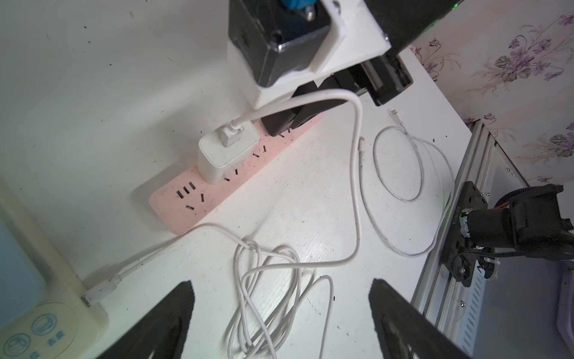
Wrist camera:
### closer to the fingers: the connector at pixel (99,290) or the pink power strip at pixel (186,211)
A) the connector
B) the pink power strip
B) the pink power strip

### Estimate the distance between the camera and the white charger at pixel (226,151).
A) 15.2 cm
B) 8.0 cm
A) 15.2 cm

### What's the forward offset of the loose coil at pixel (269,280) from the fingertips along the tool axis?
A) 9.1 cm
B) 35.3 cm
C) 4.6 cm
D) 17.9 cm
A) 9.1 cm

### how far left right up down to get on the white charger at pixel (226,151)
A) left 4.3 cm, then up 3.5 cm
B) right 4.3 cm, then up 3.5 cm
C) left 4.3 cm, then down 3.5 cm
D) right 4.3 cm, then down 3.5 cm
A) left 4.3 cm, then up 3.5 cm

### left/right distance from the fingertips to the loose coil at pixel (269,280)
Left 1.6 cm.

